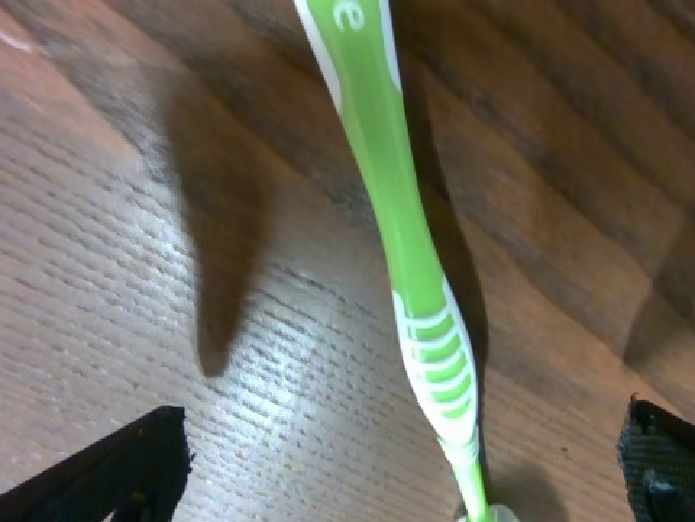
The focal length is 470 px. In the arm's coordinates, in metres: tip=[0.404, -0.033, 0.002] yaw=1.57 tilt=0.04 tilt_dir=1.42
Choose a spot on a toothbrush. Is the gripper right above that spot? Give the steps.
Toothbrush: pixel (348, 23)
Going straight down, the gripper lands at: (387, 385)
Error right in the image ≈ -0.006 m
Error up in the image ≈ 0.073 m
Image right, in the arm's axes = (cos(yaw), sin(yaw)) = (cos(1.57), sin(1.57)) = (0.001, 1.000)
Image up, in the arm's axes = (-sin(yaw), cos(yaw)) = (-1.000, 0.001)
Move = error right × image right + error up × image up = -0.006 × (0.001, 1.000) + 0.073 × (-1.000, 0.001) = (-0.073, -0.006) m
Target = tip + move = (0.404, -0.033) + (-0.073, -0.006) = (0.331, -0.039) m
Distance to move = √((-0.073)² + (-0.006)²) = 0.073 m
Lined up (within 0.02 m)? 0.073 ≥ 0.02, so no
